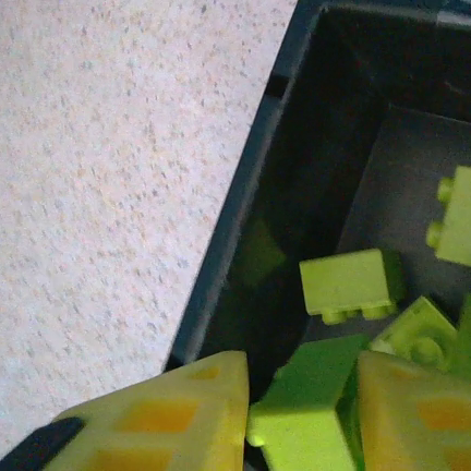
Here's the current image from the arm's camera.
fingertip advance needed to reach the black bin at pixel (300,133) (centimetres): 6.3
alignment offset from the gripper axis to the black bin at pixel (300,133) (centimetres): left 0.0; up 3.6
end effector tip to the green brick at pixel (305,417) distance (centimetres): 1.5
